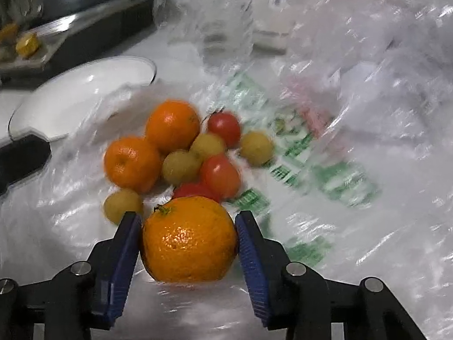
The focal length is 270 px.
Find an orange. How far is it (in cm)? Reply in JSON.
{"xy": [189, 239], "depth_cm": 9.6}
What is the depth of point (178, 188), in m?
0.160
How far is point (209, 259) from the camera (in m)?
0.094
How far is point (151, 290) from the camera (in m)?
0.131
